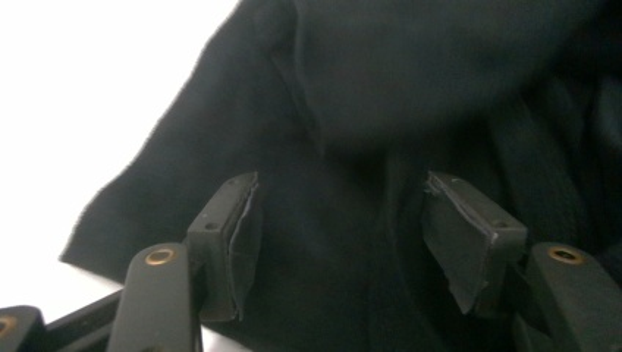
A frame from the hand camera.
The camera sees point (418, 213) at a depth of 99 mm.
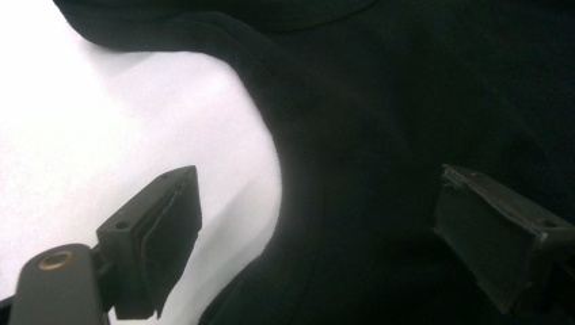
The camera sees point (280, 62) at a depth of 139 mm.
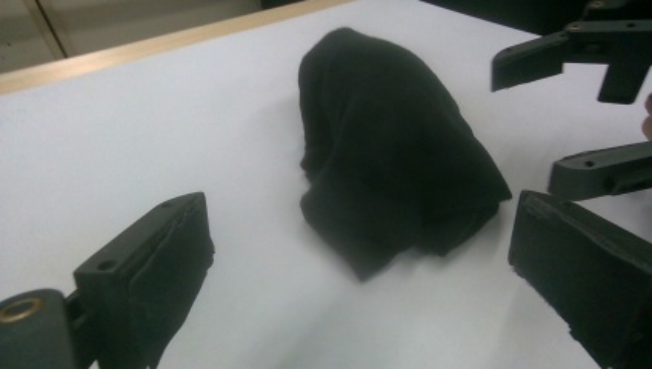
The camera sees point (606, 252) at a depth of 61 mm.
